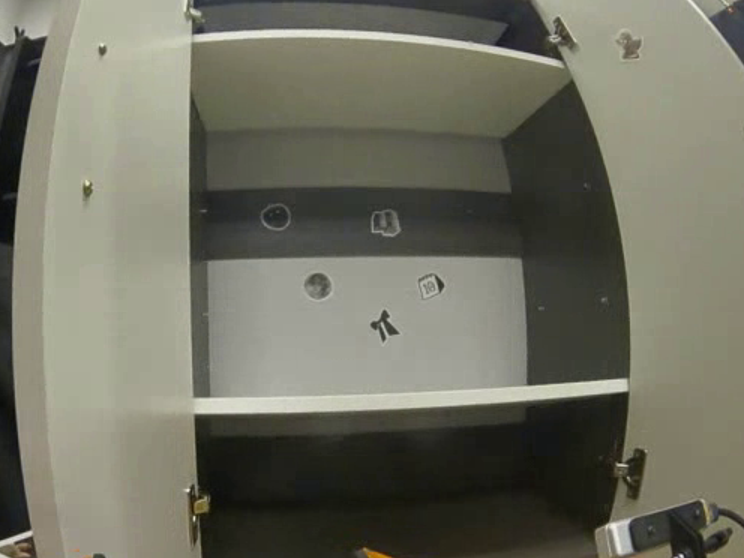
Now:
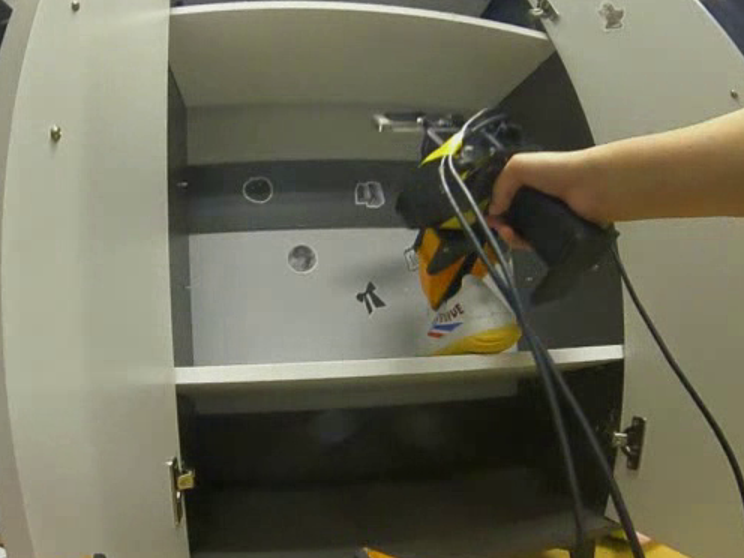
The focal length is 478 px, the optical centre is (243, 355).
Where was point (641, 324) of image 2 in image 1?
[647, 357]
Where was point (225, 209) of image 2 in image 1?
[244, 235]
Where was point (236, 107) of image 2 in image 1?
[255, 132]
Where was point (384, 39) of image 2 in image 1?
[403, 69]
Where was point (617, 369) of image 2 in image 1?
[621, 402]
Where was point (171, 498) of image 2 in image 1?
[188, 522]
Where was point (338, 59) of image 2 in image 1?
[357, 87]
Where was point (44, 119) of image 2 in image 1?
[78, 170]
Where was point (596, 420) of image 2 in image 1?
[599, 450]
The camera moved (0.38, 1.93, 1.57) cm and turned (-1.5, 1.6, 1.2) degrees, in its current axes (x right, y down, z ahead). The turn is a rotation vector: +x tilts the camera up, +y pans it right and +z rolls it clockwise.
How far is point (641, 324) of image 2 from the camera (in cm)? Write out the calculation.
In image 1: (647, 357)
Lens distortion: too large to triangulate
Depth by eye ≈ 32.6 cm
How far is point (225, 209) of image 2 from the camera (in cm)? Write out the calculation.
In image 1: (244, 235)
Lens distortion: too large to triangulate
Depth by eye ≈ 63.2 cm
